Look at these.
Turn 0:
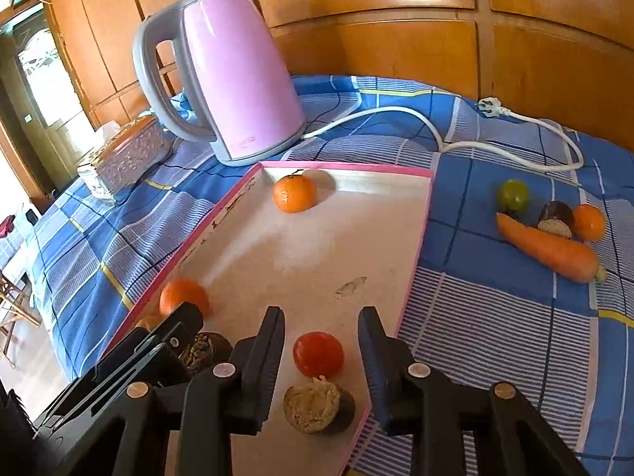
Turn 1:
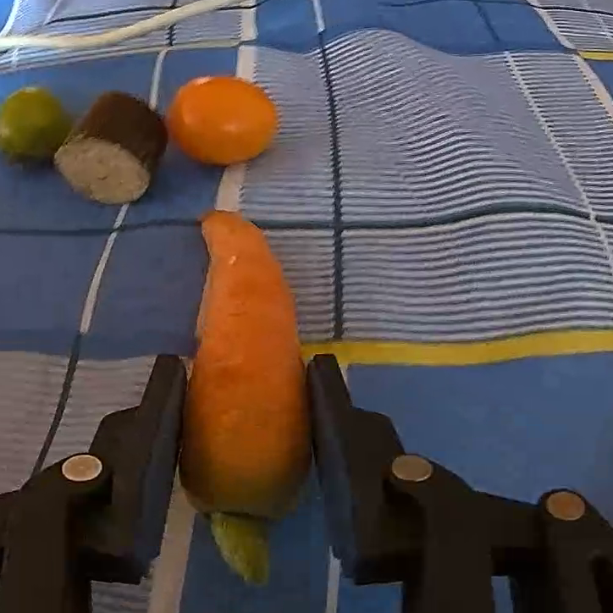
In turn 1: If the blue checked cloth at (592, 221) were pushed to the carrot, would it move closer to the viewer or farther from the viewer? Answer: closer
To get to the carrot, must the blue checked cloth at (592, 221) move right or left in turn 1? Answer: left
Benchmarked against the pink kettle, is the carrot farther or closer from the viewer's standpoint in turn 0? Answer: closer
